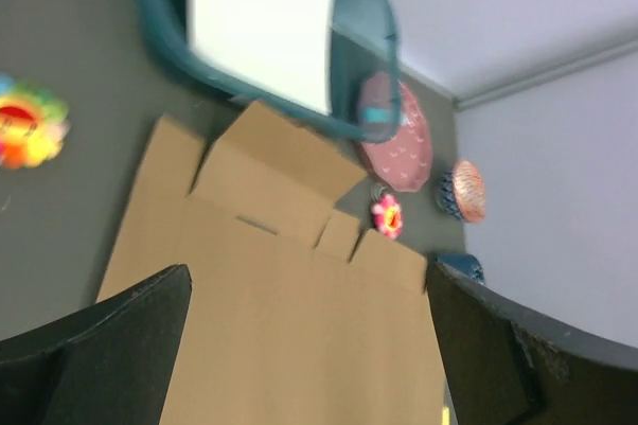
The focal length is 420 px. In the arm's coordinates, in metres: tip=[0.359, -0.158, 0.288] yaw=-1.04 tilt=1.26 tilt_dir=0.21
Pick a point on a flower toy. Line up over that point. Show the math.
Flower toy: pixel (13, 121)
Going straight down, the gripper lands at: (81, 303)
Gap right in the image ≈ -0.071 m
Gap up in the image ≈ 0.133 m
Image right, in the arm's axes = (cos(yaw), sin(yaw)) = (cos(-1.04), sin(-1.04)) = (0.506, -0.862)
Image up, in the arm's axes = (-sin(yaw), cos(yaw)) = (0.862, 0.506)
Move = gap right × image right + gap up × image up = -0.071 × (0.506, -0.862) + 0.133 × (0.862, 0.506) = (0.079, 0.129) m
Target = tip + move = (0.359, -0.158) + (0.079, 0.129) = (0.438, -0.029) m
Distance to move = √(0.079² + 0.129²) = 0.151 m
Lined up already (within 0.02 m)? 0.151 ≥ 0.02, so no
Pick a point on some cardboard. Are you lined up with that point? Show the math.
Cardboard: pixel (309, 368)
Going straight down, the gripper lands at: (81, 303)
Gap right in the image ≈ 0.263 m
Gap up in the image ≈ -0.065 m
Image right, in the arm's axes = (cos(yaw), sin(yaw)) = (cos(-1.04), sin(-1.04)) = (0.506, -0.862)
Image up, in the arm's axes = (-sin(yaw), cos(yaw)) = (0.862, 0.506)
Move = gap right × image right + gap up × image up = 0.263 × (0.506, -0.862) + (-0.065) × (0.862, 0.506) = (0.077, -0.260) m
Target = tip + move = (0.359, -0.158) + (0.077, -0.260) = (0.436, -0.418) m
Distance to move = √(0.077² + (-0.260)²) = 0.271 m
Lined up (within 0.02 m)? 0.271 ≥ 0.02, so no
